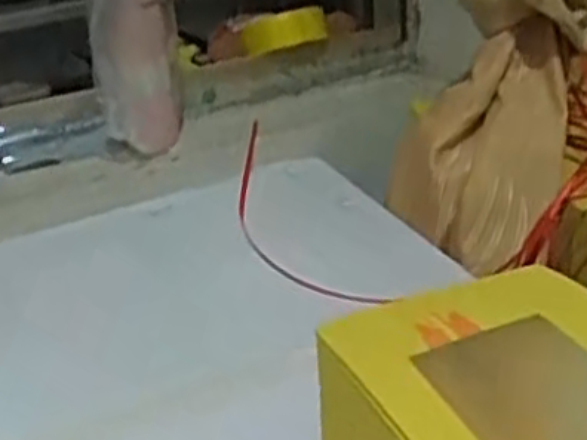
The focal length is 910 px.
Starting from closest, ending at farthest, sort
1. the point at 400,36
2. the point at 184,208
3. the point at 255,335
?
the point at 255,335, the point at 184,208, the point at 400,36

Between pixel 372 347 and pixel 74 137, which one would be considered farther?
pixel 74 137

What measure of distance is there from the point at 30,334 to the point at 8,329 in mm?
27

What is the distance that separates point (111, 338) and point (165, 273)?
0.108 metres

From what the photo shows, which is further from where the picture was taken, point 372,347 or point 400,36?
point 400,36

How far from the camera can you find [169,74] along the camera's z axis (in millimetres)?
1179

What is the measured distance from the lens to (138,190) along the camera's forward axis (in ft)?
3.782

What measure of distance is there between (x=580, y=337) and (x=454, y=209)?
0.608 meters

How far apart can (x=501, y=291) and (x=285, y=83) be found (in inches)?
31.97

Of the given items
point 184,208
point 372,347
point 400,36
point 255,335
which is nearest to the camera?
point 372,347

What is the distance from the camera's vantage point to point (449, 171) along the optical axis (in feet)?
3.490

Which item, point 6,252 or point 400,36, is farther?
point 400,36

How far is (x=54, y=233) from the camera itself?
1.098m

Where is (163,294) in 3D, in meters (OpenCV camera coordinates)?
(-0.155, 0.089, 1.095)

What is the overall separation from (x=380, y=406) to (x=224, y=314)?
594 mm

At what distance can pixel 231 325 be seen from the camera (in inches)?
40.95

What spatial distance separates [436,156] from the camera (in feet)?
3.469

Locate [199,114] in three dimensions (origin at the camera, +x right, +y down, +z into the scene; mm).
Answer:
(-126, -141, 1228)

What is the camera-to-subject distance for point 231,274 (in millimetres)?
1045

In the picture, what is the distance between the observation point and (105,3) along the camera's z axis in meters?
1.045

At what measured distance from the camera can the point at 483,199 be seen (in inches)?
42.77

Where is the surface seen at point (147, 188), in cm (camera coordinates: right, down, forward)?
(-18.4, -3.9, 115.4)

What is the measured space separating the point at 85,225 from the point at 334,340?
2.123ft
